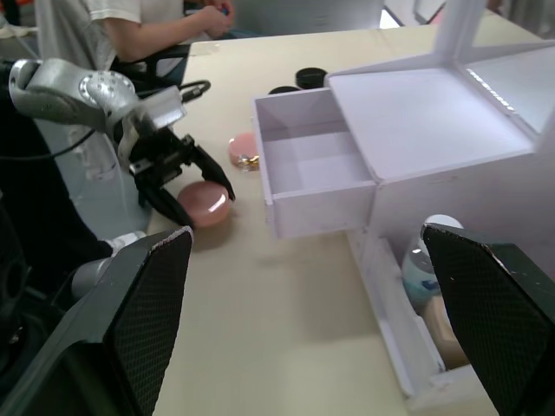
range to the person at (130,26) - 881 millimeters
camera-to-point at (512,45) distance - 345 millimeters
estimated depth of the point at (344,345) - 279 millimeters
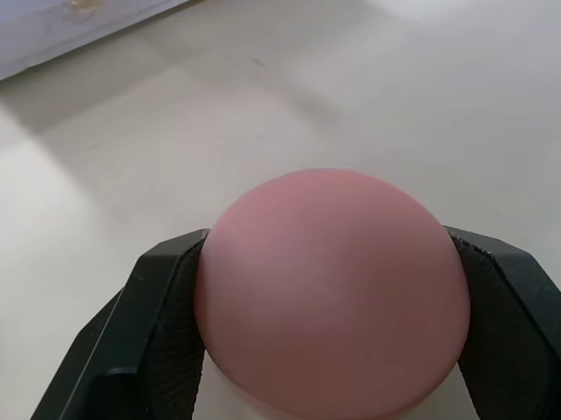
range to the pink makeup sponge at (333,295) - 72 millimeters
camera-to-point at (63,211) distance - 135 millimeters
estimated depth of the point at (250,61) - 191 millimeters
